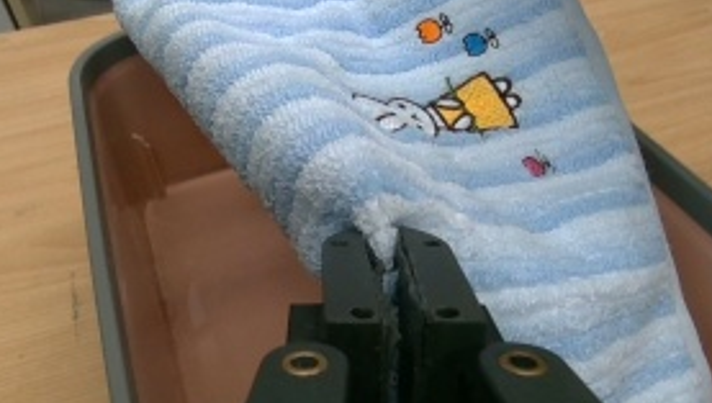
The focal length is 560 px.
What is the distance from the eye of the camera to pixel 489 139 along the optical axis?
0.18m

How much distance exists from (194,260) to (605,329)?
19.2cm

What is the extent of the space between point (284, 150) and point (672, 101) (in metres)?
0.35

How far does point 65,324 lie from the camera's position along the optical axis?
244 mm

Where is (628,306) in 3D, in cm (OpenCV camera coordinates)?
(7.1, 2.8, 14.8)

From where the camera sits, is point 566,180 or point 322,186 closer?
point 322,186

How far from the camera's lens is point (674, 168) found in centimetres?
20.0

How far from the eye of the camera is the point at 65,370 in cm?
22.8

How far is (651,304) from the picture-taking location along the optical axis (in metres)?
0.15

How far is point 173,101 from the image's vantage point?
11.03 inches

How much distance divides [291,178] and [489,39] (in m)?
0.10

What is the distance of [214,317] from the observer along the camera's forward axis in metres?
0.25

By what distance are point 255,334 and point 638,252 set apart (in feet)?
0.51

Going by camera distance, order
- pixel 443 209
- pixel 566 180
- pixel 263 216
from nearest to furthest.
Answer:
pixel 443 209 → pixel 566 180 → pixel 263 216

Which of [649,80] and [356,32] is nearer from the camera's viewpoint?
[356,32]

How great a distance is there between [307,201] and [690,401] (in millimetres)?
101

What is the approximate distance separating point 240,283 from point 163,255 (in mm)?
43

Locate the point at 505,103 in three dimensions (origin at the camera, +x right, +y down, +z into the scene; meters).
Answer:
(0.047, -0.031, 0.185)

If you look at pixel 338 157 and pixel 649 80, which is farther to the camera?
pixel 649 80

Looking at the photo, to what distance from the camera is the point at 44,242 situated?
0.28 metres

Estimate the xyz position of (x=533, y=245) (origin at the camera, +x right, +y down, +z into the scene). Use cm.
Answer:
(4.8, 1.2, 15.5)

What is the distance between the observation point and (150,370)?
170 millimetres

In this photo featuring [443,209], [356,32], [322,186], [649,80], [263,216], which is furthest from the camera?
[649,80]
